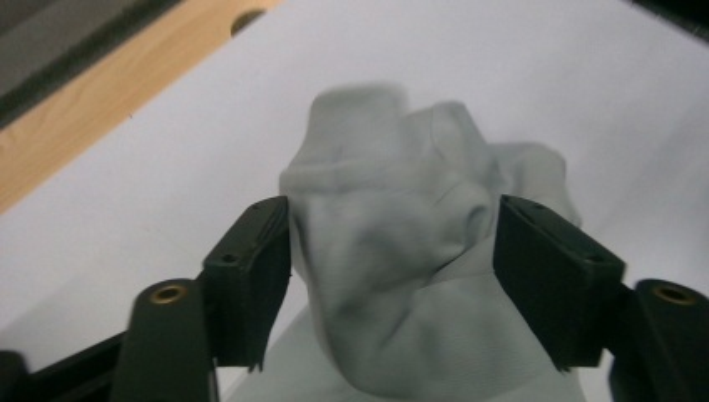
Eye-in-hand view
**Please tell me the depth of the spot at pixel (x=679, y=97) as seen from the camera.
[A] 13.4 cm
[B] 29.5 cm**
[B]

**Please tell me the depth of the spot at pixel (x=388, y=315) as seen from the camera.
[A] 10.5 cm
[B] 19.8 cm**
[B]

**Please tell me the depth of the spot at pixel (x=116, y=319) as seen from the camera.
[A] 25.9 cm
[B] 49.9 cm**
[A]

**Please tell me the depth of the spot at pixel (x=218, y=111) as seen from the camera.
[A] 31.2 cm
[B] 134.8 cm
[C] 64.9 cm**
[A]

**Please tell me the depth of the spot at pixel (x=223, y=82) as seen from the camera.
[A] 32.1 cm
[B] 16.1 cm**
[A]

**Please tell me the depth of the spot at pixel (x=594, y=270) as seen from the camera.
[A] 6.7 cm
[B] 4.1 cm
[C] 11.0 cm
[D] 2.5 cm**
[A]

